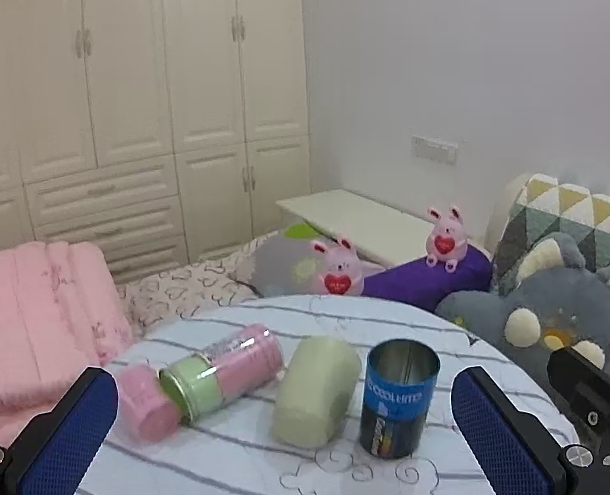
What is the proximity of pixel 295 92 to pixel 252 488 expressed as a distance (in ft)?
6.989

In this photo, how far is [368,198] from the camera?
194.4 centimetres

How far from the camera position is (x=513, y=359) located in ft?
2.720

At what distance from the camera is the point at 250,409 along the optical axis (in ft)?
1.382

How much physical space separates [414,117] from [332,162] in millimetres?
675

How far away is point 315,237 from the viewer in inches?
61.24

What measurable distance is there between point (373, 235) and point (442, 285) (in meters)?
0.562

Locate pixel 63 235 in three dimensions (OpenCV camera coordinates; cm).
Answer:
(-118.3, -6.5, 174.0)

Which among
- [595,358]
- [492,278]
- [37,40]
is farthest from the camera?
[37,40]

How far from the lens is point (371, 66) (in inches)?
66.20

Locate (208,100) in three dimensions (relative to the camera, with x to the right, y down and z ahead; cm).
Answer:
(-48.6, -75.0, 192.8)

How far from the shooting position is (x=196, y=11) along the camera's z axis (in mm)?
1730

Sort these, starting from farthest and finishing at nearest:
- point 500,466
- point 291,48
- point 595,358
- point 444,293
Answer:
1. point 291,48
2. point 444,293
3. point 595,358
4. point 500,466

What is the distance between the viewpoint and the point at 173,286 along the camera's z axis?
5.082ft

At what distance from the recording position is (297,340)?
53.8cm

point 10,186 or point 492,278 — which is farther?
point 10,186

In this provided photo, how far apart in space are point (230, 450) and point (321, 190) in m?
2.009

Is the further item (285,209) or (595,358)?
(285,209)

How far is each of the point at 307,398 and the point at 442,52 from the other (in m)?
1.389

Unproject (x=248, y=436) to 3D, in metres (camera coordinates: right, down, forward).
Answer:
(-0.056, 0.195, 0.385)

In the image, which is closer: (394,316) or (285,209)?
(394,316)

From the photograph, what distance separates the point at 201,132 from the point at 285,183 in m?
0.577

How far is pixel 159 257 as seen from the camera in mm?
2040
